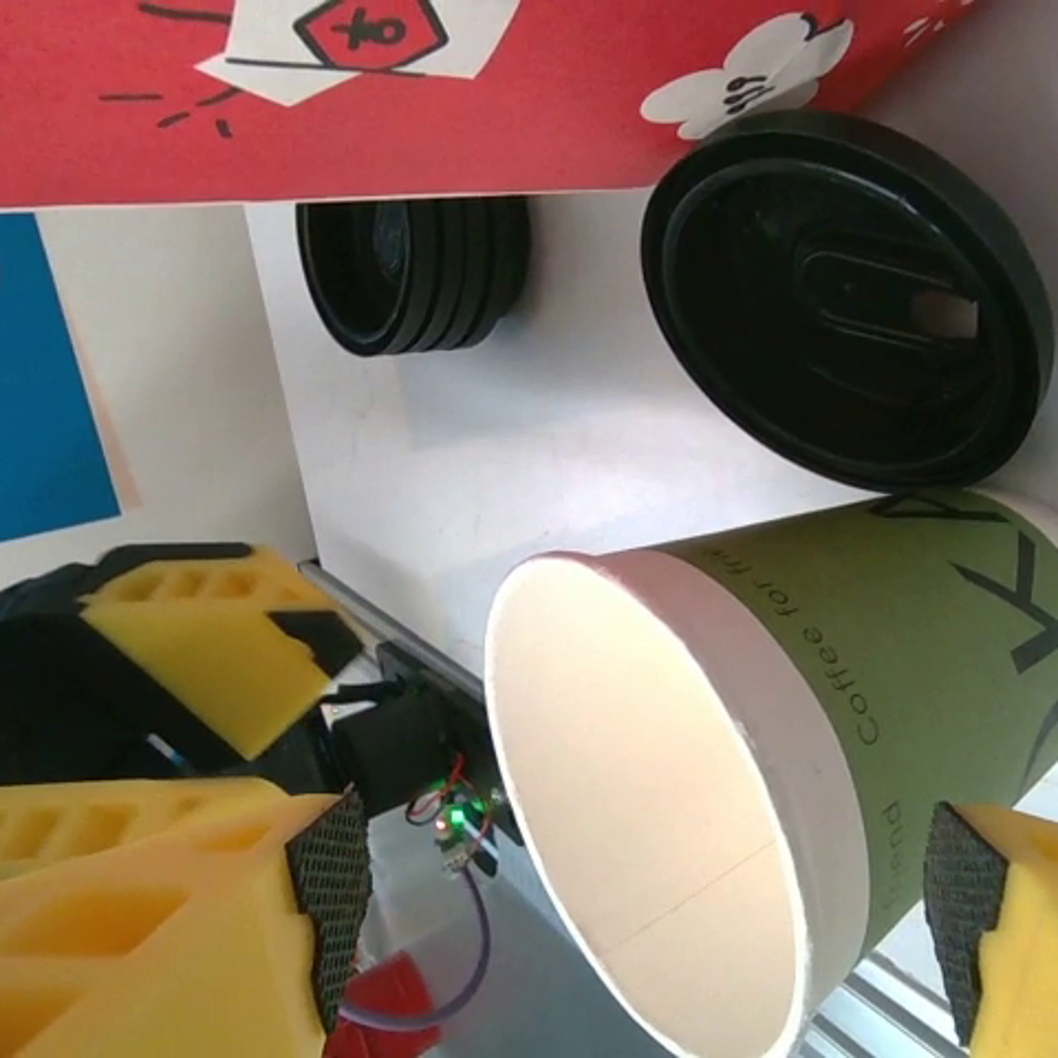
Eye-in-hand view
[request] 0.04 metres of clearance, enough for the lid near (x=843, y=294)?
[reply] No.
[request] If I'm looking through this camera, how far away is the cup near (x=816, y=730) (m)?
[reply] 0.116
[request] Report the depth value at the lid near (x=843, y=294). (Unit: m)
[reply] 0.191
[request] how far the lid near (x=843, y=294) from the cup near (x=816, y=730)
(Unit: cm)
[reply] 11.1
